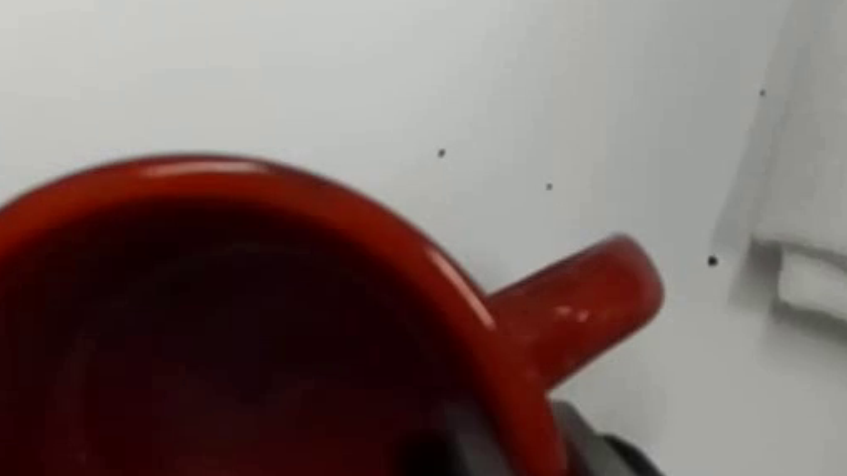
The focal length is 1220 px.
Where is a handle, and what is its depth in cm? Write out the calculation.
Position in the image: (587, 301)
Edge pixels: (554, 263), (610, 346)
Size in the image = √((610 - 554)² + (346 - 263)²) = 100 px
Actual size ≈ 1.5 cm
Depth = focal length · actual size / size in the image = 1220 · 1.5 / 100 = 18.3 cm
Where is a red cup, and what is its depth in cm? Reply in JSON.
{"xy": [162, 363], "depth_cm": 21.1}
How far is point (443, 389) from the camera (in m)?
0.20
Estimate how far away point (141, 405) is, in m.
0.21
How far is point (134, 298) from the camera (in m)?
0.21
